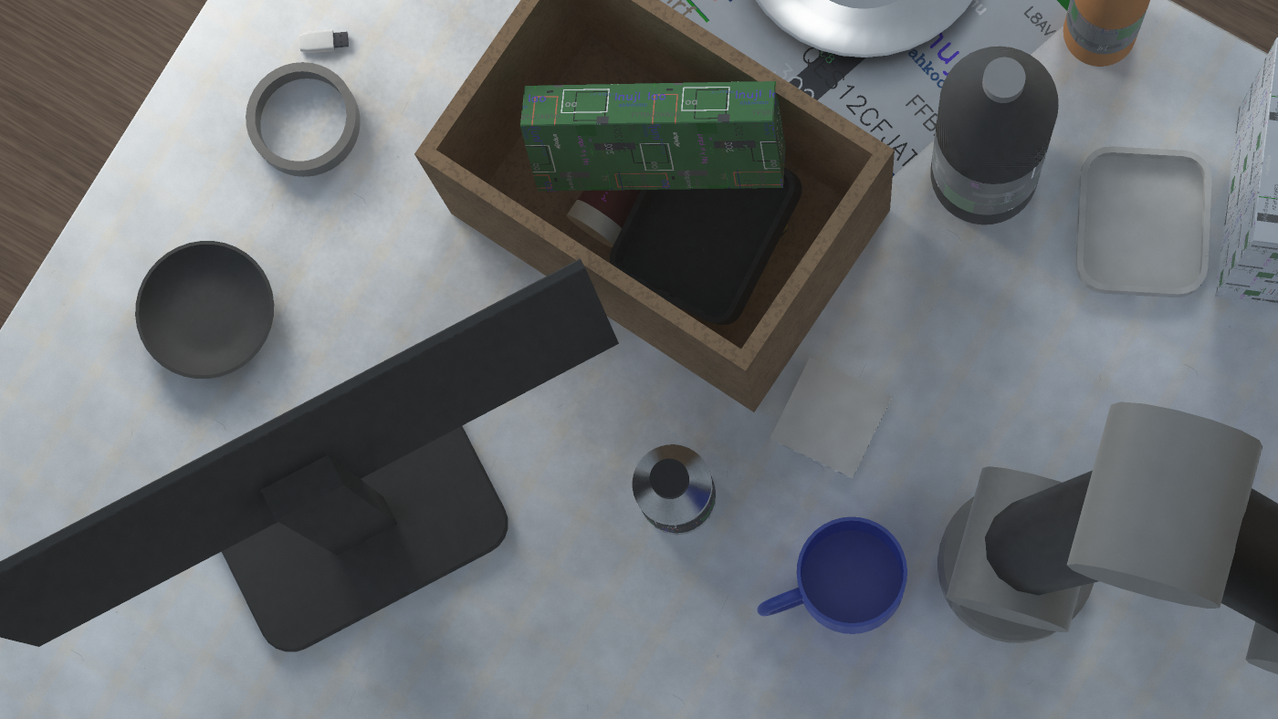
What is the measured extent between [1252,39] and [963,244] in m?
0.91

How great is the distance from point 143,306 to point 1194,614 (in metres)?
0.89

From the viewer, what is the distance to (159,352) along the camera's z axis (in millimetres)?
2492

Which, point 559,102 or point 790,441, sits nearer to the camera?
point 559,102

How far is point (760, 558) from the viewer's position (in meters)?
2.45

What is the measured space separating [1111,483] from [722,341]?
491 mm

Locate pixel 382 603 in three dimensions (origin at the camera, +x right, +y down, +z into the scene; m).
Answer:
(-0.207, 0.197, 2.455)

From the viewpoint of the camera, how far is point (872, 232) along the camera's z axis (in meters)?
2.46

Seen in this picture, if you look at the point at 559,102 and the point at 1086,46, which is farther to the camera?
the point at 1086,46

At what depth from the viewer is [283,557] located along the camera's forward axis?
2466 millimetres

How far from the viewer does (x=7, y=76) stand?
3.35 m

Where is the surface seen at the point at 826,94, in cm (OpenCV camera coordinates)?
(15.4, -21.8, 250.7)

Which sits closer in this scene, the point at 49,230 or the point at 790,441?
the point at 790,441

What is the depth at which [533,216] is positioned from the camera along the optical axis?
89.83 inches

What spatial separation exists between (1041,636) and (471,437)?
48.6 cm

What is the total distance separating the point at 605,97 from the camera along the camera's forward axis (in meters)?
2.30

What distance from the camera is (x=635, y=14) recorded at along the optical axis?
2339 mm
